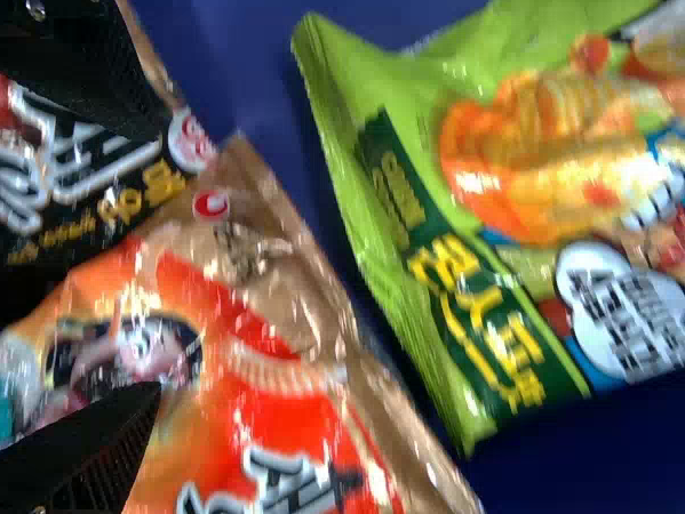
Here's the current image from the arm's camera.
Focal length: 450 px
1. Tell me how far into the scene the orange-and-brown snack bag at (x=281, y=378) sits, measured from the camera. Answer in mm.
About 150 millimetres
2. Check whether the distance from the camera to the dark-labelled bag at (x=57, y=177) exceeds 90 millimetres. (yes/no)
Yes
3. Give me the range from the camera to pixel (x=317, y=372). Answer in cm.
About 14.9 centimetres
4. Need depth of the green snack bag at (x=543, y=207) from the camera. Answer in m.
About 0.132 metres
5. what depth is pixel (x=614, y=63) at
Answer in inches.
About 5.6 inches
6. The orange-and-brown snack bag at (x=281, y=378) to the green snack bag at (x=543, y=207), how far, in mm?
About 98 millimetres
